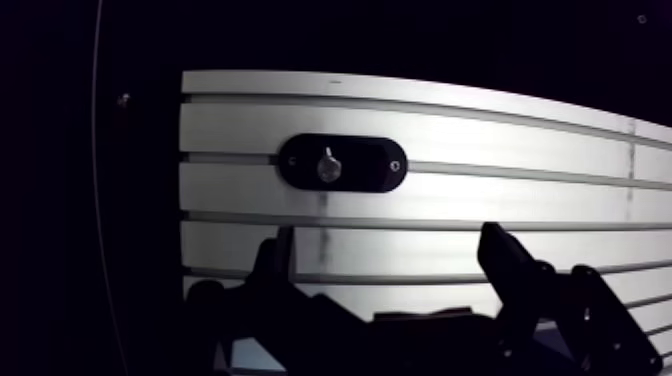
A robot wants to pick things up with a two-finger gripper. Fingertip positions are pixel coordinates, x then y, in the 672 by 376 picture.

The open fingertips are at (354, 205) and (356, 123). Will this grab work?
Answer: Yes

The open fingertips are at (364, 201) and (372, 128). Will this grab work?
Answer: Yes

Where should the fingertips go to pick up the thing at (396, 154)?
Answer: [[345, 204], [346, 124]]

